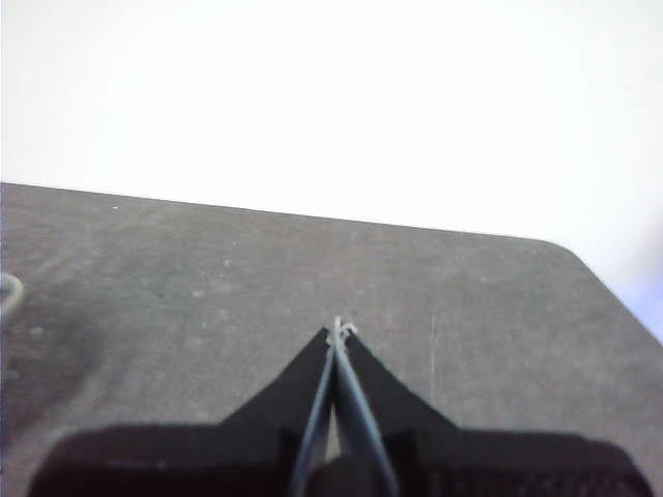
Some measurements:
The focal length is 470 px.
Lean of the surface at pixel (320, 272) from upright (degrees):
90°
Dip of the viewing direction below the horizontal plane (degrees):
26°
